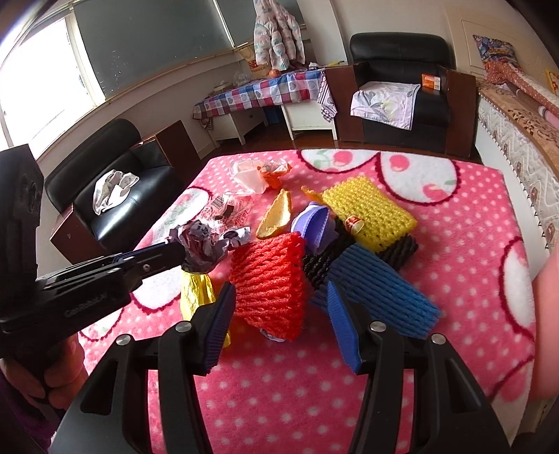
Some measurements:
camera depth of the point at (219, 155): 1912 mm
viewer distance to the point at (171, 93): 1472 mm
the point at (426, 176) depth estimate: 225 mm
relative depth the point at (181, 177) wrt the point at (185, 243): 930 mm
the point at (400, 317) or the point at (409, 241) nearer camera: The point at (400, 317)
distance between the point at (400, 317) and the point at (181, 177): 1208 mm
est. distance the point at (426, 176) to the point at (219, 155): 1963 mm
